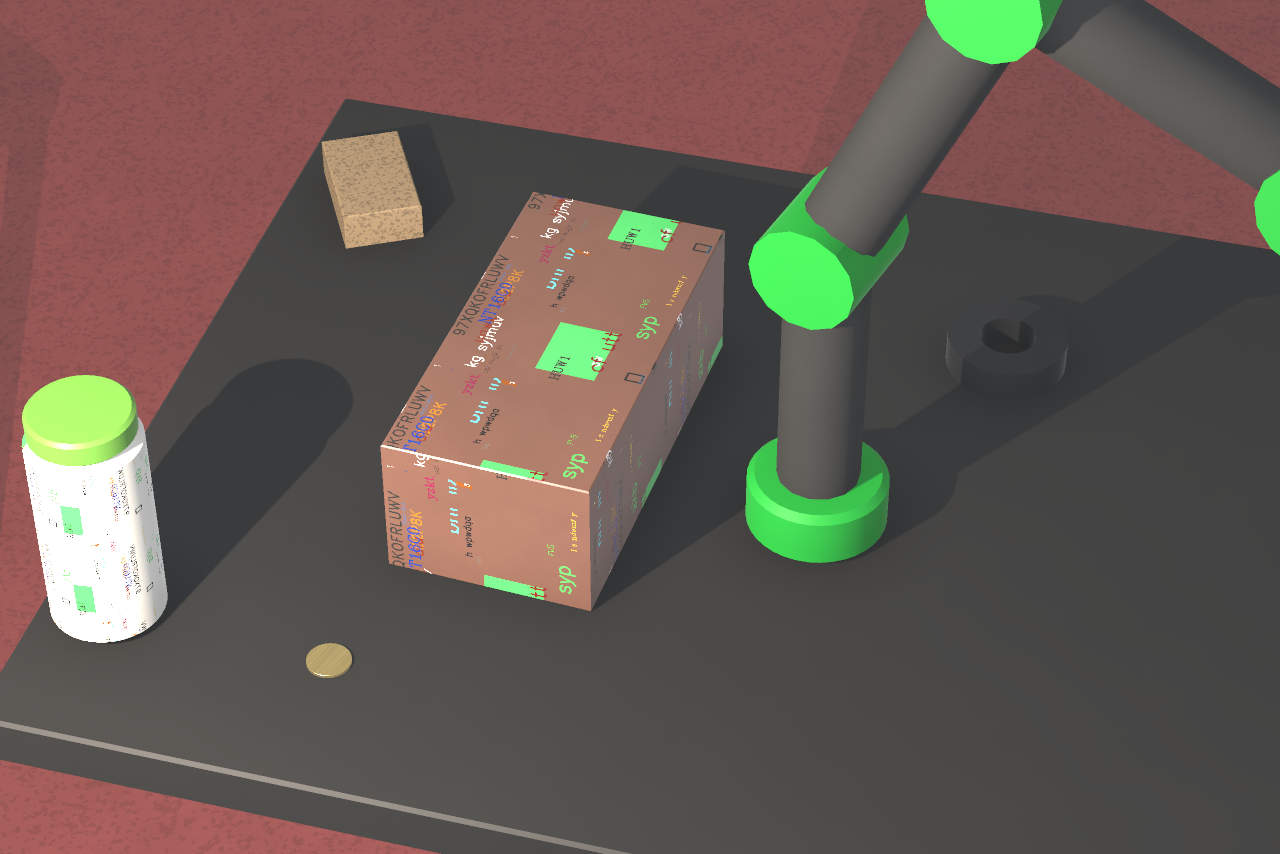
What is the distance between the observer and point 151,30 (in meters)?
3.55

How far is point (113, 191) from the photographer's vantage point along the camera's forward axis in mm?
3325

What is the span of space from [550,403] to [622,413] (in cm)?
3.9

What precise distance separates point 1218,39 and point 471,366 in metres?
2.04

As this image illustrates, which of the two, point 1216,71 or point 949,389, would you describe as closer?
point 1216,71

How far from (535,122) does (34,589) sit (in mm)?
851

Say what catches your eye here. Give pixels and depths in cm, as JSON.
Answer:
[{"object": "box", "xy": [555, 400], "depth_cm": 166.2}]

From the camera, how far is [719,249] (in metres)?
1.77

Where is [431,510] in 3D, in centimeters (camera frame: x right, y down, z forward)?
(-11.0, 4.4, 165.4)

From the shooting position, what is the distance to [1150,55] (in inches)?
56.29

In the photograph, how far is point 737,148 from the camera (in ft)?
11.10

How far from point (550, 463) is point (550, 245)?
0.602ft

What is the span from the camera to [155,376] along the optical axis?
10.161 ft

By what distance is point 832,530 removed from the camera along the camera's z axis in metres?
1.67

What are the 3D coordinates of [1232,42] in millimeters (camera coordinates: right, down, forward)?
(666, -432, 3533)

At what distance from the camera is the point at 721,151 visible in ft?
11.08

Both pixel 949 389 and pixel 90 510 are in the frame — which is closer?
pixel 90 510
